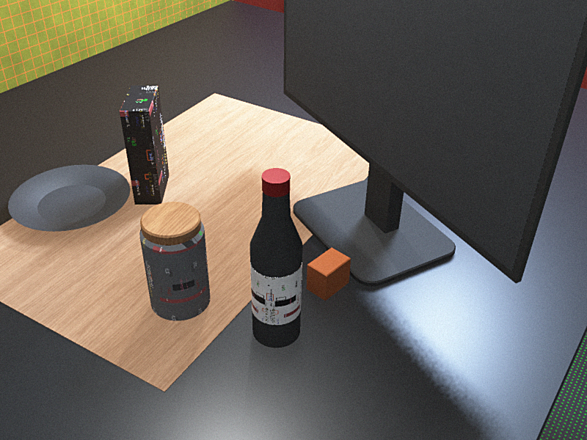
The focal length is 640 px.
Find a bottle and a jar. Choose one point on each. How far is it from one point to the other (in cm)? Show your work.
Bottle: pixel (276, 265), depth ≈ 70.2 cm
Jar: pixel (175, 260), depth ≈ 74.7 cm
Gap in the image plane ≈ 11.9 cm
Depth gap = 74.7 - 70.2 = 4.5 cm
Total distance = sqrt(gap in the image plane^2 + depth gap^2) = sqrt(11.9^2 + 4.5^2) = 12.7 cm
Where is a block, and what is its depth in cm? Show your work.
Location: (328, 273)
Opposite edges: (308, 289), (348, 257)
Apparent size = sqrt((348 - 308)^2 + (289 - 257)^2) = 51 px
Actual size ≈ 6.9 cm
Distance = focal length * actual size / apparent size = 640 * 6.9 / 51 = 86.6 cm
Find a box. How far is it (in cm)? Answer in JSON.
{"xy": [145, 144], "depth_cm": 94.9}
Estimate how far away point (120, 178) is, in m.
1.04
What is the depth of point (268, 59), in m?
1.49
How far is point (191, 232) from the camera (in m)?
0.74
